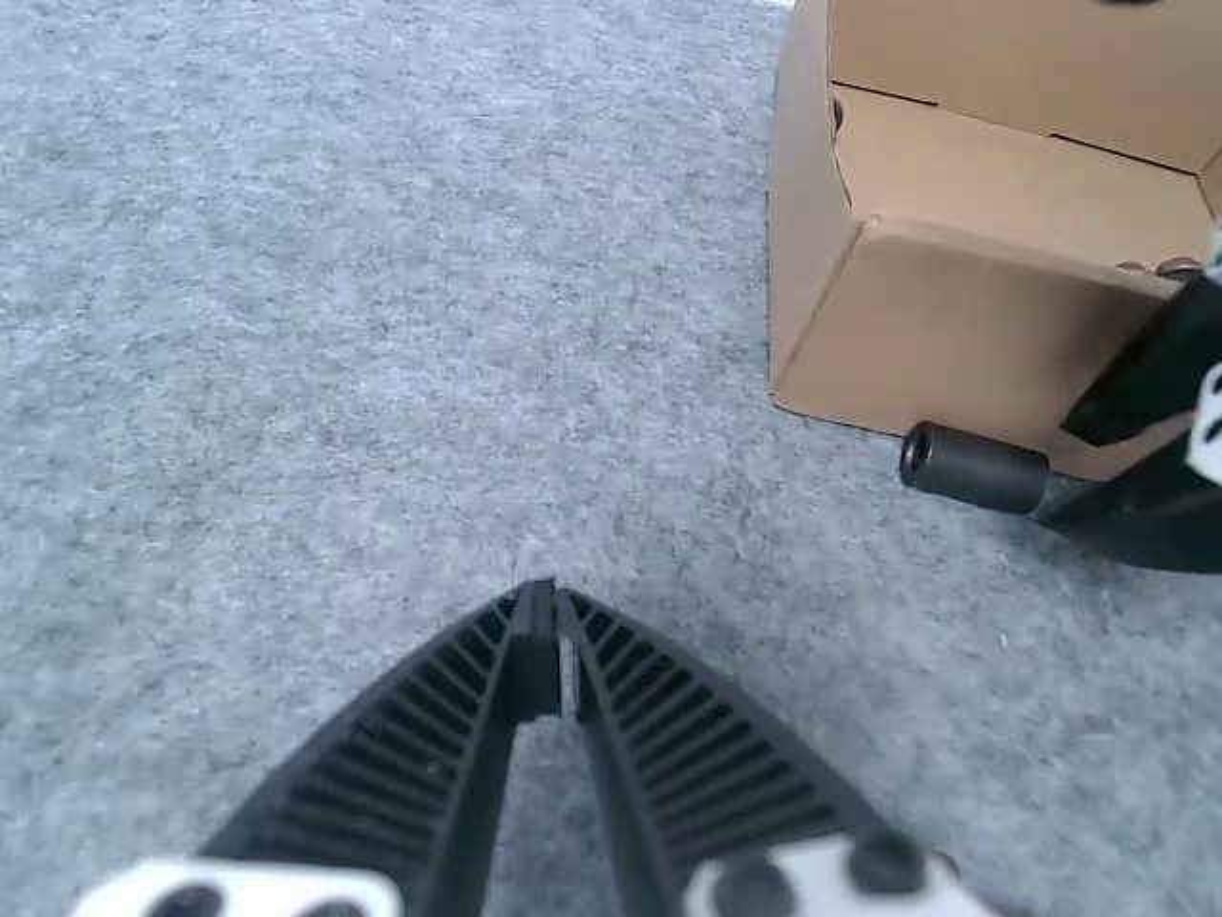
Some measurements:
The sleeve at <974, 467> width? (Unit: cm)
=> It measures about 1.7 centimeters.
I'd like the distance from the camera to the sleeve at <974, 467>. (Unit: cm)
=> 22.8 centimeters.
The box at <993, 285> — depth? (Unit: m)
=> The depth is 0.201 meters.
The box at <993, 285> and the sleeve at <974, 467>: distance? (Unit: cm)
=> 5.0 centimeters or so.
